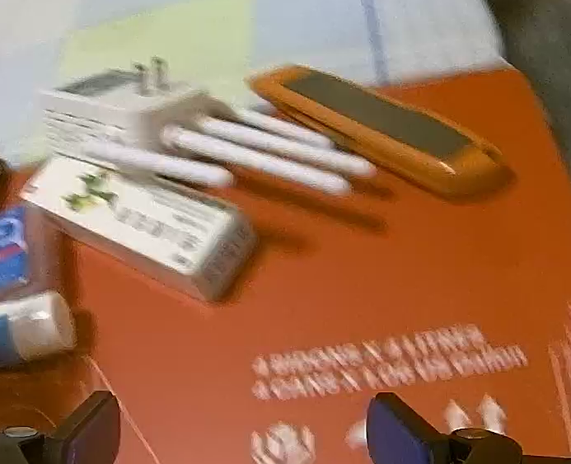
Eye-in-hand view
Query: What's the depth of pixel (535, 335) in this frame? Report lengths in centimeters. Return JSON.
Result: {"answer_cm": 22.7}
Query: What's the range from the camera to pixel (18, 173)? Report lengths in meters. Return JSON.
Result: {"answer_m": 0.360}
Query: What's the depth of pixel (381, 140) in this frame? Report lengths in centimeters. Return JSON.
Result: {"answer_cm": 28.0}
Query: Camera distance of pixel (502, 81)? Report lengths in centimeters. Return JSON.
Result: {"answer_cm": 30.9}
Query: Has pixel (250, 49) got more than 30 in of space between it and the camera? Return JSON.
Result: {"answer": false}
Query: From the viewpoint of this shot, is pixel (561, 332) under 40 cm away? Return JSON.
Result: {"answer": true}
